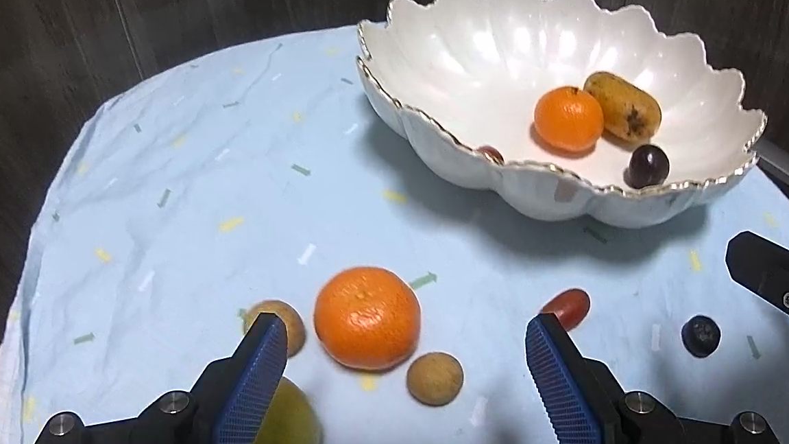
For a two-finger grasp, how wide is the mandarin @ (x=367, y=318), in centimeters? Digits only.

4.4

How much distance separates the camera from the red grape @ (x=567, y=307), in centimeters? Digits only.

18.0

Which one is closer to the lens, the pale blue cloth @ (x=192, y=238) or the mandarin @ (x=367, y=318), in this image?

mandarin

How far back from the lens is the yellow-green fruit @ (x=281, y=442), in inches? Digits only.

4.7

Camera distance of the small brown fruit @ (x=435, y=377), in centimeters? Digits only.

15.7

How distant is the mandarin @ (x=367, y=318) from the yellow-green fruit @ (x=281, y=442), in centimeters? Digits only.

6.0

